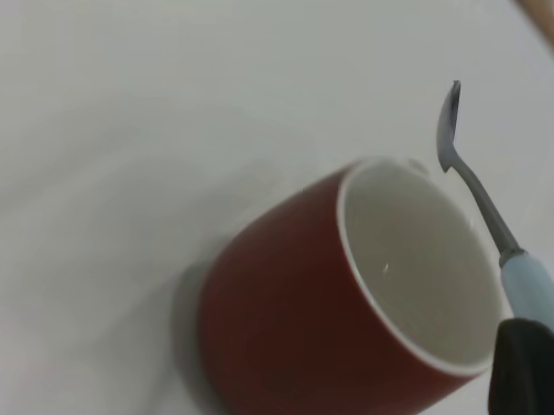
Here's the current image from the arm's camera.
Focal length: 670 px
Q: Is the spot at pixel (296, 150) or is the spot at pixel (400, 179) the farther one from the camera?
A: the spot at pixel (296, 150)
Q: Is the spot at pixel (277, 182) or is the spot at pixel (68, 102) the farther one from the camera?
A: the spot at pixel (277, 182)
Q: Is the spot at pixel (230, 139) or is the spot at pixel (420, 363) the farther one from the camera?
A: the spot at pixel (230, 139)
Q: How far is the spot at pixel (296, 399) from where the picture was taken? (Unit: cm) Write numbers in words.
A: twenty-two centimetres
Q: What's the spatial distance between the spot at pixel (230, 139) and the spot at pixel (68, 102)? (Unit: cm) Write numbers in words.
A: eight centimetres
